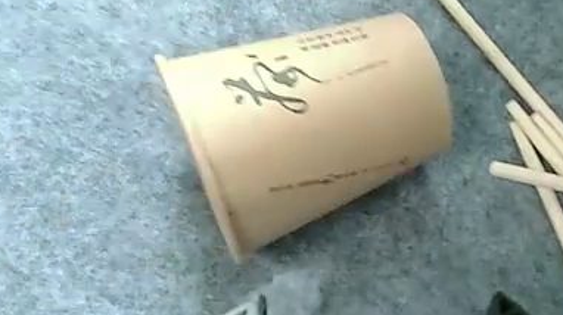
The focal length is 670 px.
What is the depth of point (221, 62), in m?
0.18
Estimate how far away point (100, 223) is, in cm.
23.7
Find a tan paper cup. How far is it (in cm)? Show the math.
Location: (307, 118)
Edges: (195, 159), (440, 65)
Size in pixels = sqrt((440 - 195)^2 + (159 - 65)^2) = 262 px
True size: about 7.6 cm
Depth = focal length * true size / size in pixels = 670 * 7.6 / 262 = 19.4 cm
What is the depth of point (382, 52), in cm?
19.2
